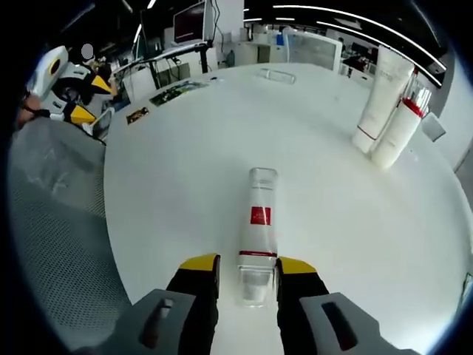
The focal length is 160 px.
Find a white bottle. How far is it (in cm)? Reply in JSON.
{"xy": [259, 248], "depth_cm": 10.0}
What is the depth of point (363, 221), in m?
0.139
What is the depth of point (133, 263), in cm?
11.3
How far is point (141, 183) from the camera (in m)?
0.170
